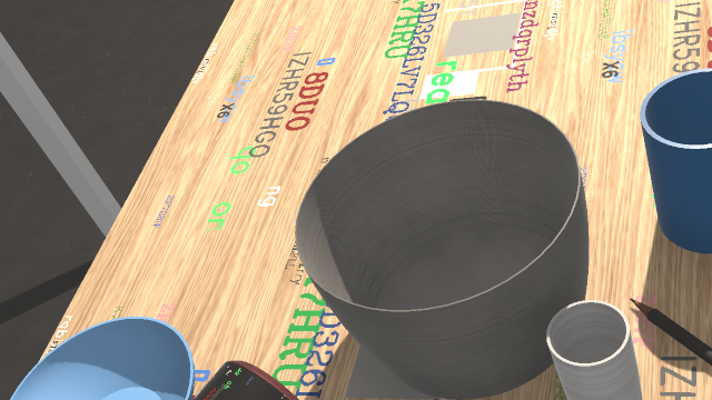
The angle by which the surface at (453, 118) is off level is 88°.
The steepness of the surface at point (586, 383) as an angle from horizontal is 89°.
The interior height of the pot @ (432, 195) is 0.102 m.
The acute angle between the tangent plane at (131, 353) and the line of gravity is 52°.
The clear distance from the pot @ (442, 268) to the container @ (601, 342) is 0.011 m.
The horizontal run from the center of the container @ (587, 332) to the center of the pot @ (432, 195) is 0.116 m.
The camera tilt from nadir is 50°.
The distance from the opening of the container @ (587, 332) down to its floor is 0.065 m.
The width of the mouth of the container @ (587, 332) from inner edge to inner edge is 0.039 m.
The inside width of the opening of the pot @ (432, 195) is 0.168 m.
